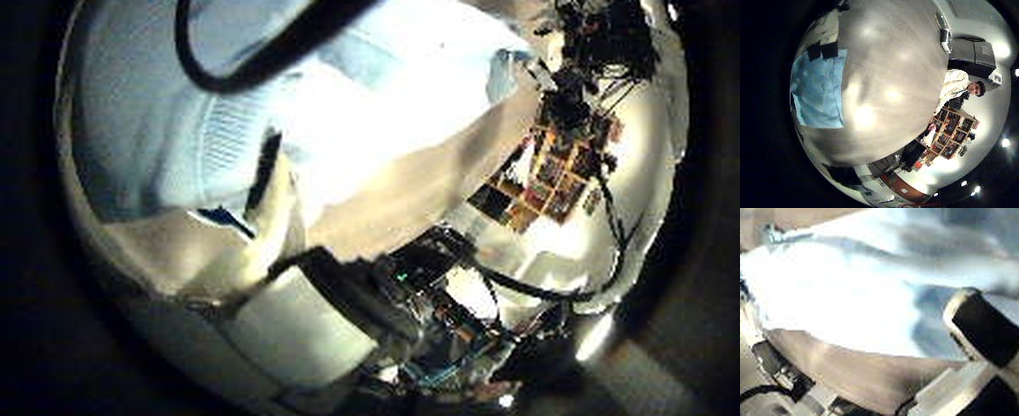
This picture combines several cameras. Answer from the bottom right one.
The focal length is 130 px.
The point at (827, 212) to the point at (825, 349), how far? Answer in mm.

Straight line: 228 mm.

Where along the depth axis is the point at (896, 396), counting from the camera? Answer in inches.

8.8 in, roughly.

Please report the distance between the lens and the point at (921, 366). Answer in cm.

16.1 cm.

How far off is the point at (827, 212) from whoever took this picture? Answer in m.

0.123 m.

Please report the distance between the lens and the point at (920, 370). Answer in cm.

Roughly 16.6 cm from the viewpoint.

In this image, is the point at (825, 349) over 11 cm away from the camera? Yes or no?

Yes.

